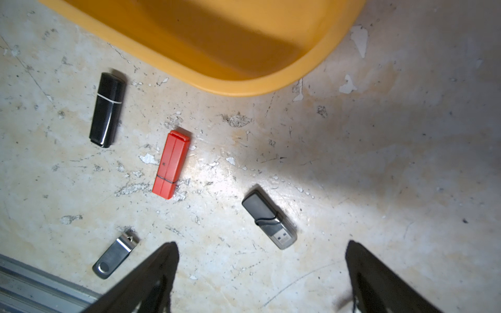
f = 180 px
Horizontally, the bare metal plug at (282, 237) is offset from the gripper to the right.
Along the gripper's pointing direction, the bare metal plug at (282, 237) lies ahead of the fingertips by 4.1cm.
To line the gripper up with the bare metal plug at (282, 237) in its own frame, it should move 2.4cm to the right and 3.7cm down.
